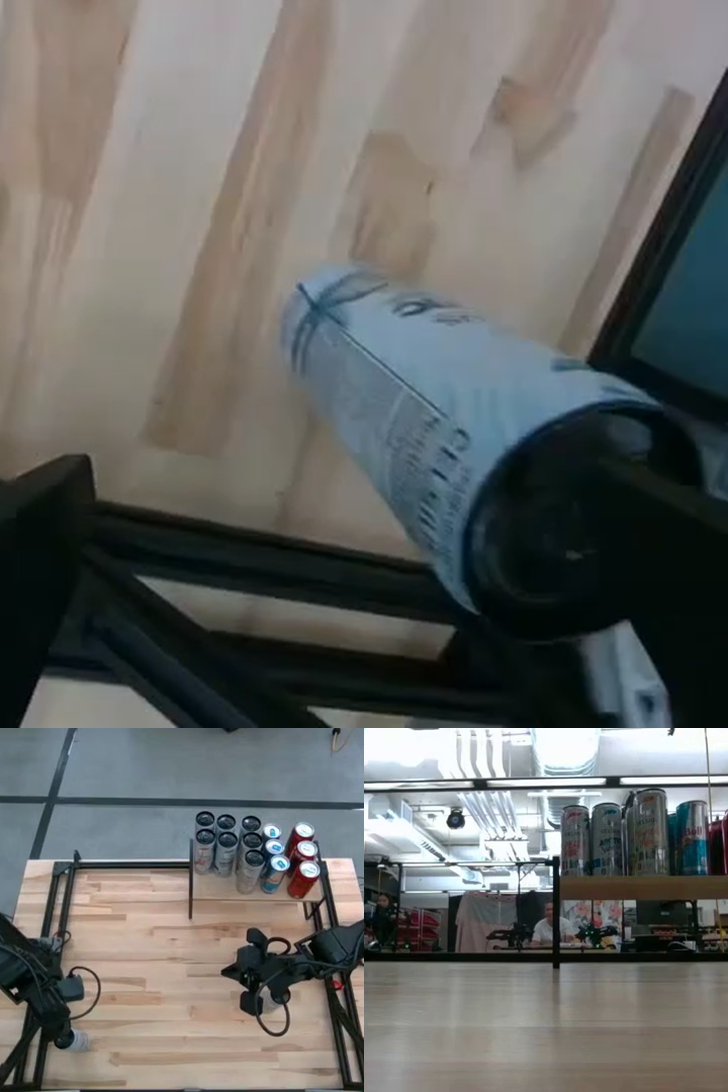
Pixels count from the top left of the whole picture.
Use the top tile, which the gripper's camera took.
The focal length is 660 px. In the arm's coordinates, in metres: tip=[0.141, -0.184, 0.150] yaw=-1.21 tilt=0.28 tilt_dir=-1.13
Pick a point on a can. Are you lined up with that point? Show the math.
Can: pixel (450, 456)
Where the gripper would land: (198, 294)
Error right in the picture ≈ 0.030 m
Error up in the picture ≈ -0.007 m
Picture right, in the arm's axes = (cos(yaw), sin(yaw)) = (cos(-1.21), sin(-1.21)) = (0.353, -0.936)
Picture up, in the arm's axes = (-sin(yaw), cos(yaw)) = (0.936, 0.353)
Move = error right × picture right + error up × picture up = 0.030 × (0.353, -0.936) + (-0.007) × (0.936, 0.353) = (0.004, -0.031) m
Target = tip + move = (0.141, -0.184) + (0.004, -0.031) = (0.145, -0.215) m
Length of the move = √(0.004² + (-0.031)²) = 0.031 m
Lined up (within 0.02 m)? 0.031 ≥ 0.02, so no
